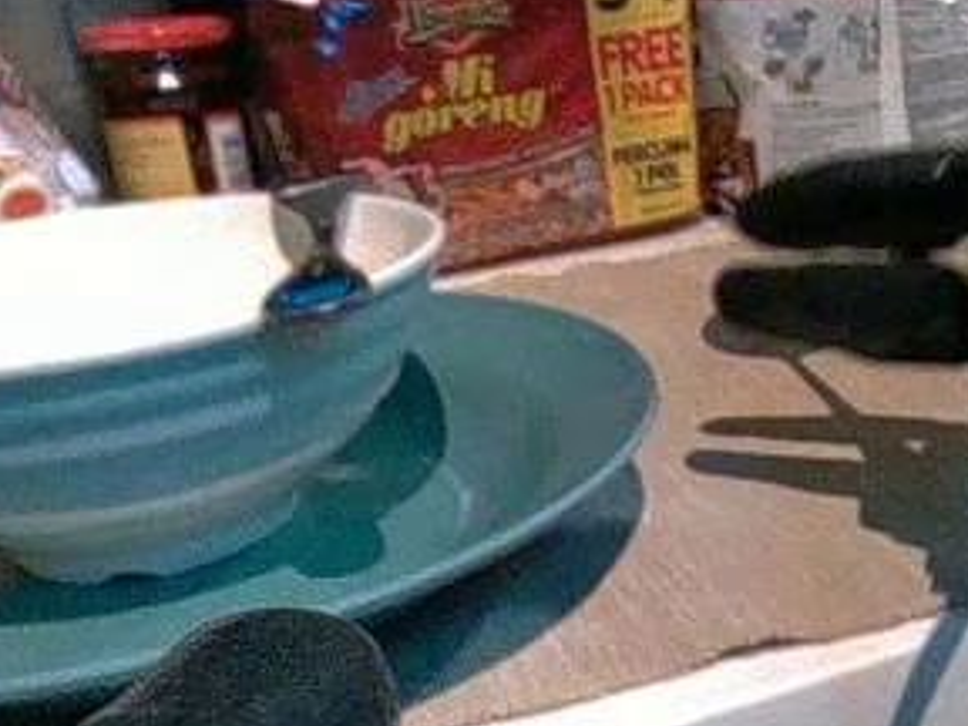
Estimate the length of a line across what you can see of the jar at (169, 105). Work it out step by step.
Physical size ~ 5.6 cm
Endpoints: (105, 115), (238, 96)
Size in pixels = sqrt((238 - 105)**2 + (115 - 96)**2) = 134 px
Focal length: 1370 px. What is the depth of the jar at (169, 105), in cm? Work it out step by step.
Depth = focal length * physical size / size in pixels = 1370 * 5.6 / 134 = 57.3 cm
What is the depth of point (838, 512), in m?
0.339
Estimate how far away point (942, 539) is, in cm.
32.3
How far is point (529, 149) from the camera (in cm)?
58.9
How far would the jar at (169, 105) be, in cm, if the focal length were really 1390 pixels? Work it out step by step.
Depth = focal length * physical size / size in pixels = 1390 * 5.6 / 134 = 58.1 cm
